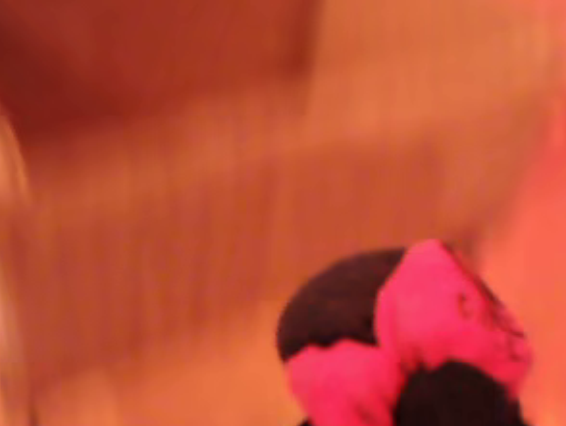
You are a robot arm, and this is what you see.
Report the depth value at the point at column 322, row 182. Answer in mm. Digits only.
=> 206
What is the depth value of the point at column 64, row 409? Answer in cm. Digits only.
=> 20.9
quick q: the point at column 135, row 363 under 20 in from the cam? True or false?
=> True
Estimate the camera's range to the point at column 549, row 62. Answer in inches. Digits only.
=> 8.7
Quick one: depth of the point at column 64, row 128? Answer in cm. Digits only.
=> 29.2
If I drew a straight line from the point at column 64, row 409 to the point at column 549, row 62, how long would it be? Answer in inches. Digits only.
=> 5.8
